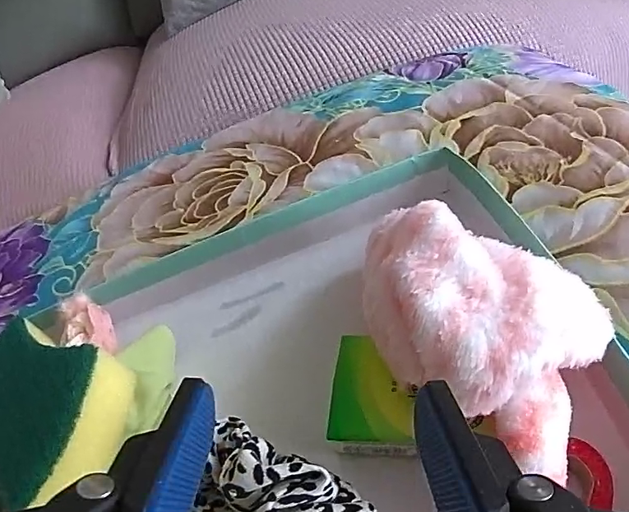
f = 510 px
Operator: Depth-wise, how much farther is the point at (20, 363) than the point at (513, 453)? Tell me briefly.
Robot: Approximately 56 mm.
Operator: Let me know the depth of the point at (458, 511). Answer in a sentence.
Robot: The camera is 81 mm from the point at (458, 511).
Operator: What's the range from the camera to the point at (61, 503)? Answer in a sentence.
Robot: The camera is 70 mm from the point at (61, 503).
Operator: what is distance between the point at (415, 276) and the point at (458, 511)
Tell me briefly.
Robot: About 95 mm.
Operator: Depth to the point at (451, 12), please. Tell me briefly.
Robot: Depth: 492 mm.
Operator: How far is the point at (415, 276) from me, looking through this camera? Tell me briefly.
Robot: Roughly 167 mm.
